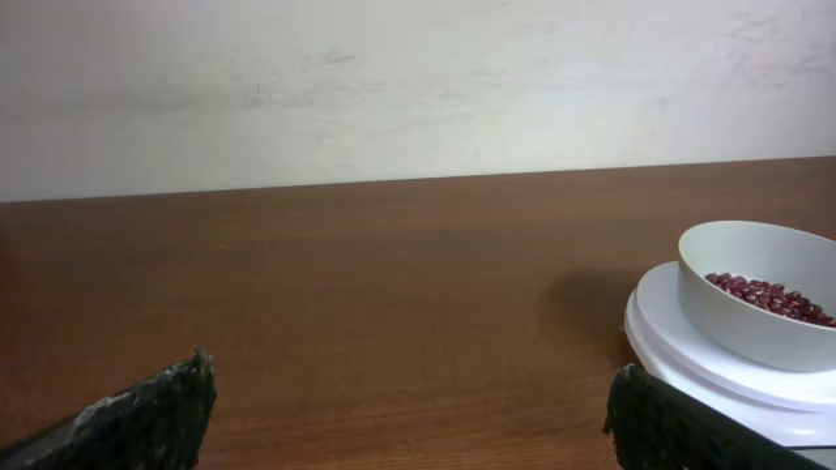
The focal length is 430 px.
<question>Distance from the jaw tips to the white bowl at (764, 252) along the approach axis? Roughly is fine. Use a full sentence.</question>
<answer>The remaining forward travel before the fingers are even with the white bowl at (764, 252) is 8 in.</answer>
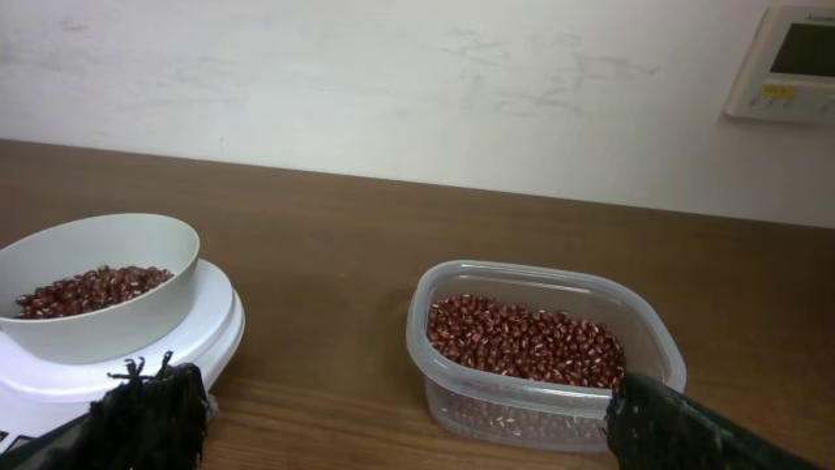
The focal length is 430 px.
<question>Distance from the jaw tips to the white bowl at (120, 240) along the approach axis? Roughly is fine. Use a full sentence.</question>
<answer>The remaining forward travel before the fingers are even with the white bowl at (120, 240) is 8 in.</answer>
